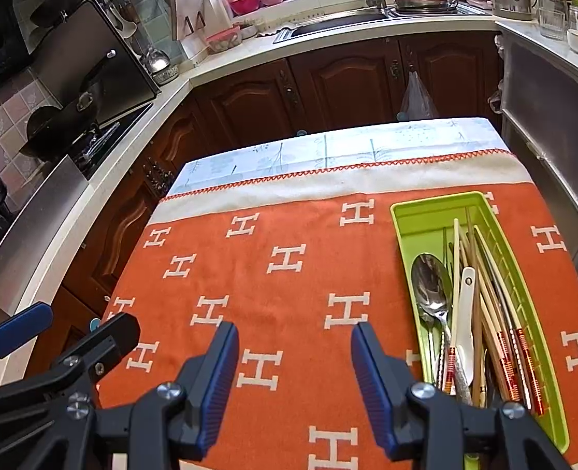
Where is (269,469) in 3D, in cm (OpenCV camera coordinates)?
(-2.0, 21.9, 23.9)

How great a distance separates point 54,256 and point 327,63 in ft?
3.04

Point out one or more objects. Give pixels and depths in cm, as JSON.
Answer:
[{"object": "metal spoon", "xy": [431, 280], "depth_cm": 28.6}, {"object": "white ceramic spoon", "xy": [464, 321], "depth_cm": 26.2}]

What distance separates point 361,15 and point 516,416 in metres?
1.37

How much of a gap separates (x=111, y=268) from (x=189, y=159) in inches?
18.91

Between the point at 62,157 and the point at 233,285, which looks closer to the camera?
the point at 233,285

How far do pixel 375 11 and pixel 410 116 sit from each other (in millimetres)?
550

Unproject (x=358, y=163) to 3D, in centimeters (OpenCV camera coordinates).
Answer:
(11.4, -11.9, 50.9)

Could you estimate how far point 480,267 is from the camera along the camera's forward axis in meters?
0.29

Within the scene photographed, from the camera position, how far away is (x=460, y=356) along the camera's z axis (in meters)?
0.25

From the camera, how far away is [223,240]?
475 mm

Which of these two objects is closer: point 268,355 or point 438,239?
point 268,355

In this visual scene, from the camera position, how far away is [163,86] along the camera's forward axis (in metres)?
1.04

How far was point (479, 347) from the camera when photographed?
0.788 feet

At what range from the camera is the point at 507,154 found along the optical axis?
410mm

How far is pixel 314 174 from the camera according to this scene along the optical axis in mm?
516

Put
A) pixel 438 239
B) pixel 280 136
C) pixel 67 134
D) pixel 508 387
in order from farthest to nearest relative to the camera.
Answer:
pixel 280 136
pixel 67 134
pixel 438 239
pixel 508 387

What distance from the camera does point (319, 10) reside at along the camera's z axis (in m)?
1.19
